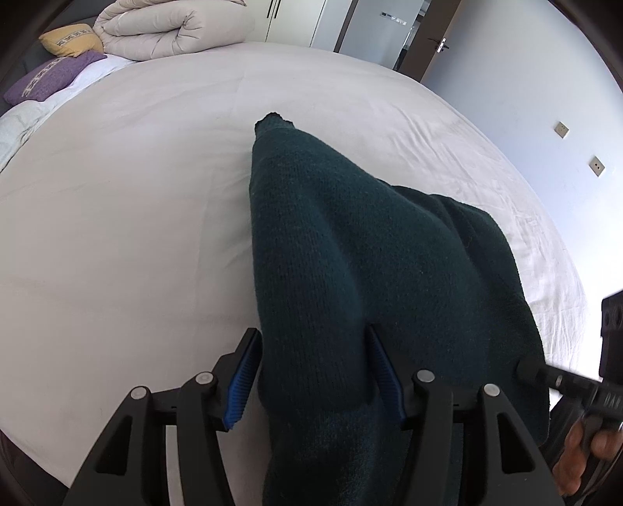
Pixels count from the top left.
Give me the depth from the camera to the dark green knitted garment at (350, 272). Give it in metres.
Close to 0.123 m.
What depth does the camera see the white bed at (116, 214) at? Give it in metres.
It's 0.134 m away.
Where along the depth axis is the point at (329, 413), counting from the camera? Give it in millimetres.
84 mm from the camera.
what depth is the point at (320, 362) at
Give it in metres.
The depth is 0.090 m.
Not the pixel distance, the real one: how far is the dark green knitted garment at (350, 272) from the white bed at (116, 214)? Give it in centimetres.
approx 17.8 cm
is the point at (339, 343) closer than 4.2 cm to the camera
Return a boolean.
False
